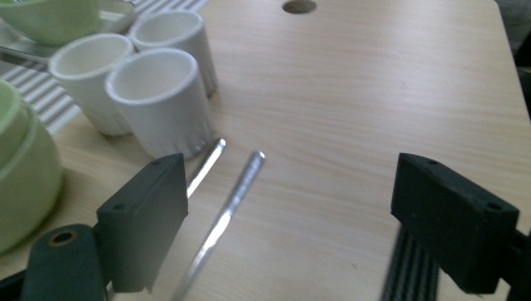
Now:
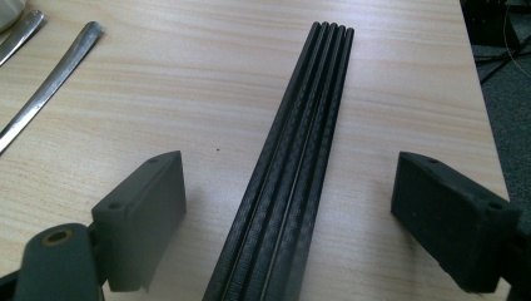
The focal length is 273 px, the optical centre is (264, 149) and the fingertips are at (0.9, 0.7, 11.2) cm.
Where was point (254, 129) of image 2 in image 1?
[377, 251]
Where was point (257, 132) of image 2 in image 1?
[381, 255]
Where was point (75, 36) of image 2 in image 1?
[246, 160]
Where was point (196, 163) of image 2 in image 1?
[340, 275]
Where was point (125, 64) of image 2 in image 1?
[282, 186]
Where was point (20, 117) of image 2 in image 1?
[218, 220]
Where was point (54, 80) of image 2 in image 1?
[236, 194]
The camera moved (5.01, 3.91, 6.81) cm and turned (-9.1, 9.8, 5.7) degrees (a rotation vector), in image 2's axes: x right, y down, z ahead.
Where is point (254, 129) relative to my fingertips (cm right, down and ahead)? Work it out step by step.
Match in image 1: (377, 251)
Lens distortion: small
Without the rotation = (377, 251) rotated by (9.1, -9.8, -5.7) degrees = (329, 192)
Shift in x = 329 - 254 = 75 px
Pixels from centre = 329 - 264 = 65 px
Depth = (focal length * move right - pixels from centre * move ahead) / shift = (273 * 5.01 - 65 * 6.81) / 75 = (1367.73 - 442.65) / 75 = 925.08 / 75 = 12.3 cm
Right of the camera = (x - centre x) * depth / focal length = (254 - 264) * 12.3 / 273 = -0.5 cm
Down from the camera = (y - centre y) * depth / focal length = (129 - 149) * 12.3 / 273 = -0.9 cm
From the fingertips = (right, down, depth) - fingertips = (-0.5, -0.9, 12.3) - (0.9, 0.7, 11.2) = (-1.4, -1.6, 1.1) cm
Is that point where the fingertips would close? no
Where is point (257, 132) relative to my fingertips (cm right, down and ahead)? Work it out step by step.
Match in image 1: (381, 255)
Lens distortion: small
Without the rotation = (381, 255) rotated by (9.1, -9.8, -5.7) degrees = (332, 195)
Shift in x = 332 - 257 = 75 px
Pixels from centre = 332 - 264 = 68 px
Depth = (focal length * move right - pixels from centre * move ahead) / shift = (273 * 5.01 - 68 * 6.81) / 75 = (1367.73 - 463.08) / 75 = 904.65 / 75 = 12.1 cm
Right of the camera = (x - centre x) * depth / focal length = (257 - 264) * 12.1 / 273 = -0.3 cm
Down from the camera = (y - centre y) * depth / focal length = (132 - 149) * 12.1 / 273 = -0.8 cm
From the fingertips = (right, down, depth) - fingertips = (-0.3, -0.8, 12.1) - (0.9, 0.7, 11.2) = (-1.2, -1.5, 0.9) cm
Is that point where the fingertips would close? maybe
